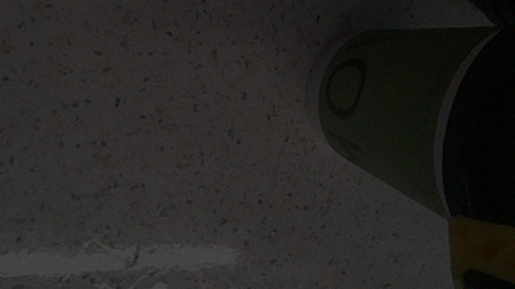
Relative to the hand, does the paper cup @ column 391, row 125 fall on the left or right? right
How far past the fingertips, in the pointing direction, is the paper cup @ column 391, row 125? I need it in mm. 121 millimetres
